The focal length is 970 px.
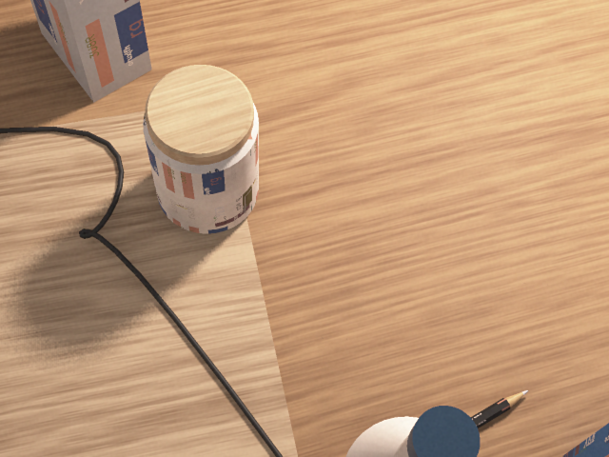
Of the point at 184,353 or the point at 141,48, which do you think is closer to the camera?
the point at 184,353

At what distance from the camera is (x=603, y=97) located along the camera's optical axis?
0.860 metres

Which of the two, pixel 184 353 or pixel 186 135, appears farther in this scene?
pixel 184 353

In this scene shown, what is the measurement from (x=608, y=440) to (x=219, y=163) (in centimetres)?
32.1

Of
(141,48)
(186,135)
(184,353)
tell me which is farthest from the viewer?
(141,48)

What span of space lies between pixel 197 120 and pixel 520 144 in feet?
0.998

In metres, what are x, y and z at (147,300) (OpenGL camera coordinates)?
(-0.124, -0.056, -0.761)

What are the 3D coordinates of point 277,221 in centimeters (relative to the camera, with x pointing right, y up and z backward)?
(-2.2, 0.6, -79.6)

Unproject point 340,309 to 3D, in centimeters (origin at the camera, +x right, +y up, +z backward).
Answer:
(2.8, -6.4, -76.6)

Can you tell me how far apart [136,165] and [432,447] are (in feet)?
1.510

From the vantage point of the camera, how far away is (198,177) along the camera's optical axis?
27.23 inches

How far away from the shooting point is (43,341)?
0.743 m

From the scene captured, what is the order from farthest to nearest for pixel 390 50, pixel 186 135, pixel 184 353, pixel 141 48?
pixel 390 50
pixel 141 48
pixel 184 353
pixel 186 135

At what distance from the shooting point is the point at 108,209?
78.7cm

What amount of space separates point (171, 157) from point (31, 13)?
0.924 feet

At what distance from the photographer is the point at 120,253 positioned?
0.771 m

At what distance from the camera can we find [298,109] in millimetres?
841

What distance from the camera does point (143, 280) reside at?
76.3cm

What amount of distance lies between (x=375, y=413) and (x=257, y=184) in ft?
0.664

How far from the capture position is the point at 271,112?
83.9 centimetres

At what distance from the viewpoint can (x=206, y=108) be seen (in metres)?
0.687

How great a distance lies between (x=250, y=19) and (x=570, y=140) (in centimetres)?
30.5
